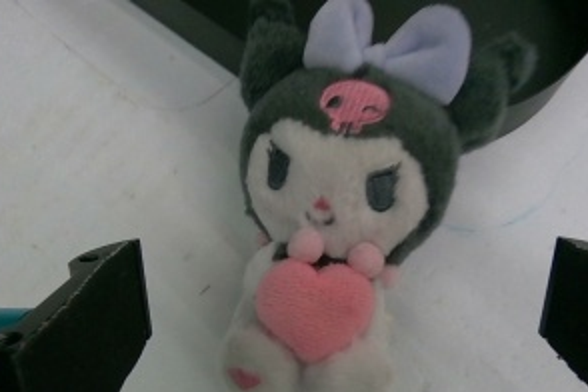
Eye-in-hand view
[request] how wide would u say the pink heart at 315,303 is
[cm]
[reply] Around 2.6 centimeters, I'd say.
[request] the depth at the small plush toy in cm?
[reply] Roughly 11.3 centimeters from the viewpoint.
